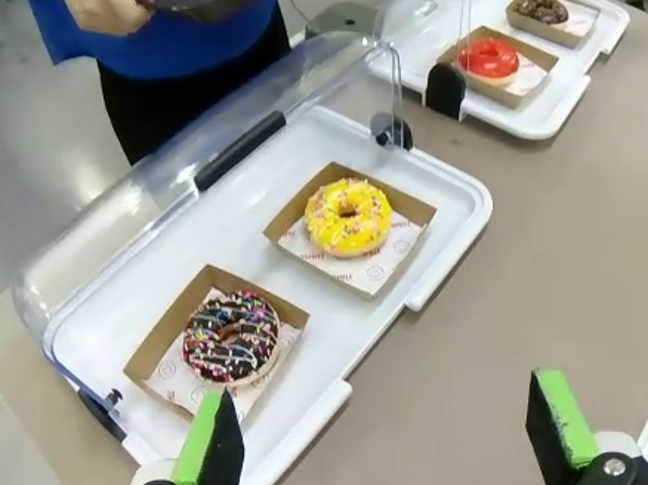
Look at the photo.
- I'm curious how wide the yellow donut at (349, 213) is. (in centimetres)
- 9.1 centimetres
